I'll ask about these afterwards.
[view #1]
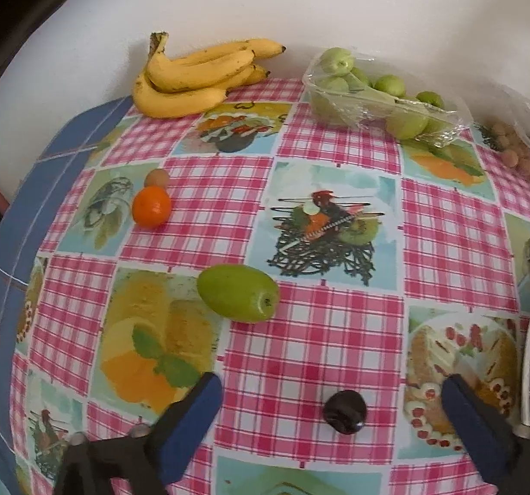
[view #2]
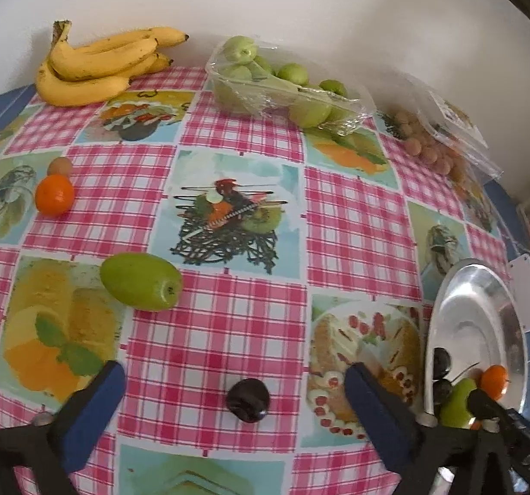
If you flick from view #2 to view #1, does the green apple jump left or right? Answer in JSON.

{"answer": "right"}

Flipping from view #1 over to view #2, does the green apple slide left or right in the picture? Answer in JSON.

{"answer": "left"}

